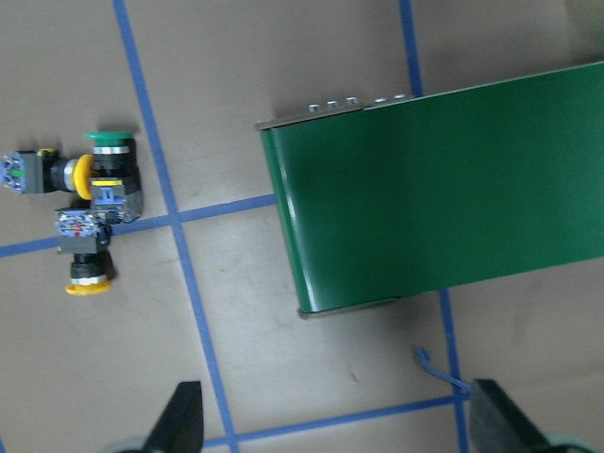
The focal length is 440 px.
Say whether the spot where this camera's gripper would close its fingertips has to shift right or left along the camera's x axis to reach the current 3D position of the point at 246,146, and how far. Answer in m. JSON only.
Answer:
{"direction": "left", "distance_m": 0.065}

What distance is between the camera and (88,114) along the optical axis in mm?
388

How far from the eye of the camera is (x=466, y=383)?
0.451 meters

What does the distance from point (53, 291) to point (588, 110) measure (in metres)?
0.489

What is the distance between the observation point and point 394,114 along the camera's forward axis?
0.324 meters

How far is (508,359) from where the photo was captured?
44.6 centimetres

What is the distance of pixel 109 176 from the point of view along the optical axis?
14.58 inches

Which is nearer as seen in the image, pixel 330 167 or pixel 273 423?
pixel 330 167

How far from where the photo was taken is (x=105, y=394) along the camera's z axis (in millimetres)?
444

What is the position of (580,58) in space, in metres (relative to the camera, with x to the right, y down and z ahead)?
(0.245, -0.150, 0.387)

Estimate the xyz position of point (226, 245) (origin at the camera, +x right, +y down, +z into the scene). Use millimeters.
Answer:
(-76, 19, 414)

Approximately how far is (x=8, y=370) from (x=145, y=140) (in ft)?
0.898

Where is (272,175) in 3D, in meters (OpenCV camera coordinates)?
(-0.026, -0.039, 0.335)

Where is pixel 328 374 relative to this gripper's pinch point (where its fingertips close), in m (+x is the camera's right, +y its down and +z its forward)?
(0.011, 0.093, 0.285)

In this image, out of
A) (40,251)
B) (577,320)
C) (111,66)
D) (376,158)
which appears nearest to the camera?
(376,158)

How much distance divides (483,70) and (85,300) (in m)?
0.429

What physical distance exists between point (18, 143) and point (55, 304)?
154 mm

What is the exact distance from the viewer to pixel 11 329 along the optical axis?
427mm

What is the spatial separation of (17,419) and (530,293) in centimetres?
53.7

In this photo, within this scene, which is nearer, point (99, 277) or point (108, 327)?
point (99, 277)

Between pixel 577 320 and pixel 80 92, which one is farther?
pixel 577 320

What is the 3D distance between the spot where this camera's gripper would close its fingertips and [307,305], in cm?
19.2

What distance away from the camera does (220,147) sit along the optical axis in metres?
0.396

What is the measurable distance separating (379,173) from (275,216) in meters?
0.118

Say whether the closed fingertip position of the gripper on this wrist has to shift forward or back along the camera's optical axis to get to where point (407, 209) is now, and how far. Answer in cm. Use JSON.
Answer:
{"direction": "forward", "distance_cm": 17.8}

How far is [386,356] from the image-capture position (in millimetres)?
442

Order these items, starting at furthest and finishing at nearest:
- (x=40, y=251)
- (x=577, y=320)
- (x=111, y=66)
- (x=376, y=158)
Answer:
(x=577, y=320)
(x=40, y=251)
(x=111, y=66)
(x=376, y=158)
